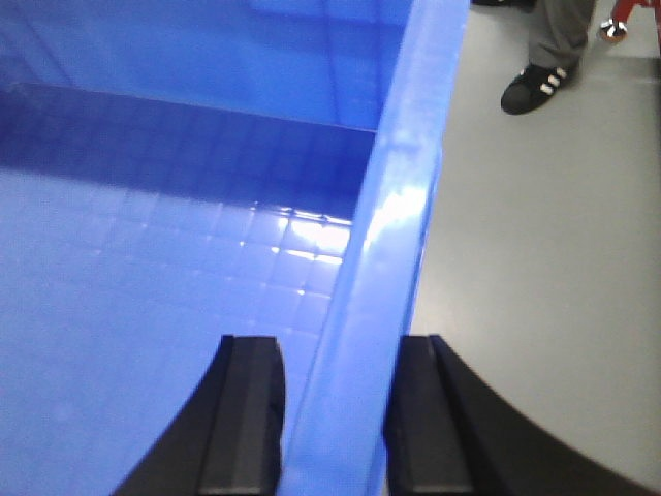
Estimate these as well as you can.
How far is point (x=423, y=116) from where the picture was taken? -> 15.8 cm.
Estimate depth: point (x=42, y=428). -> 26.6 cm.
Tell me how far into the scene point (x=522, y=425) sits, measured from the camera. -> 7.8 cm.
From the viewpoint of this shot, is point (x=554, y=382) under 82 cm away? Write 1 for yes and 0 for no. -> 0
